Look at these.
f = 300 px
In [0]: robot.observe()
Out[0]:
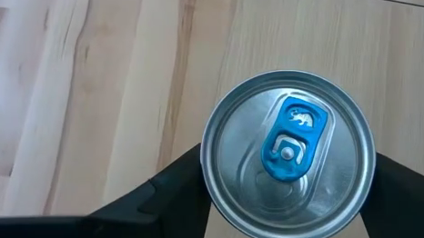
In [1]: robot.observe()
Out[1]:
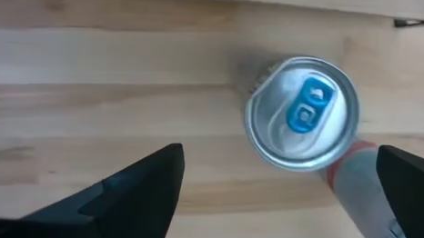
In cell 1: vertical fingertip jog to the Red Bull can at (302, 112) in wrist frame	up 0.8 cm
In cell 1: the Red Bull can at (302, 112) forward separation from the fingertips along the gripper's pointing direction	2.5 cm
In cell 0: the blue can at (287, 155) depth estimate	8.7 cm
